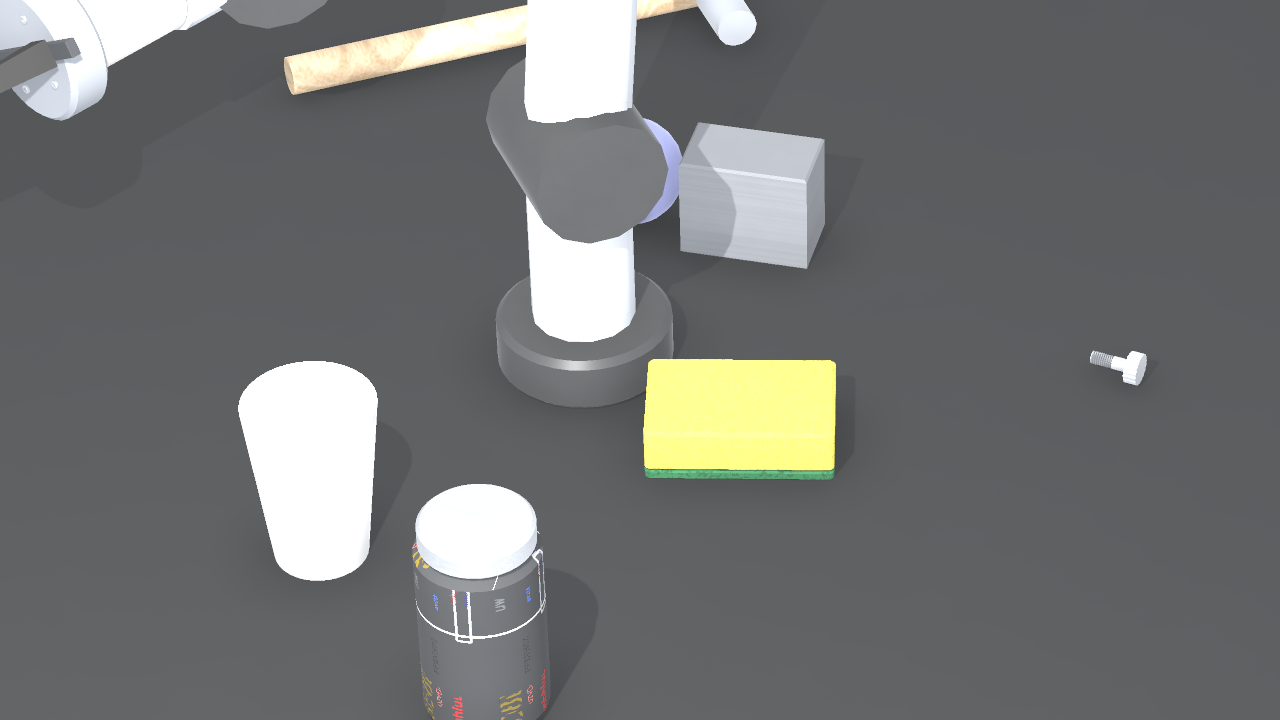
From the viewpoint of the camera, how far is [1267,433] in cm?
254.9

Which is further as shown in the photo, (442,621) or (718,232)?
(718,232)

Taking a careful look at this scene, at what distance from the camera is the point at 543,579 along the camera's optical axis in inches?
91.61

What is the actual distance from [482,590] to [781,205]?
455mm

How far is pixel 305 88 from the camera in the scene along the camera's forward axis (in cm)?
283.7

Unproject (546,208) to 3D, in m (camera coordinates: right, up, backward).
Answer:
(-0.053, 0.086, -2.490)

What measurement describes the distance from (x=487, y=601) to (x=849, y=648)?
228 mm

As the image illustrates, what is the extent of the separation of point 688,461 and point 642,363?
0.269 feet

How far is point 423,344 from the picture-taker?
2637 millimetres

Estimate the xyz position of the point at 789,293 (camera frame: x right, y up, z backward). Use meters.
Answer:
(0.091, 0.040, -2.667)

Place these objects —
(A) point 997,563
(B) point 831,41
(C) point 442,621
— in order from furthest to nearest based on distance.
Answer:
(B) point 831,41, (A) point 997,563, (C) point 442,621

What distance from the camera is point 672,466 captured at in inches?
99.42

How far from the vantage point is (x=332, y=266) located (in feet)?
8.861

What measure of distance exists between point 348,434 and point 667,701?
0.227 metres

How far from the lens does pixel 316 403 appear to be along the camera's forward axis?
2.467 m

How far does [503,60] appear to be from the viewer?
2.872 metres

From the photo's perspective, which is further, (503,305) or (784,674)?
(503,305)
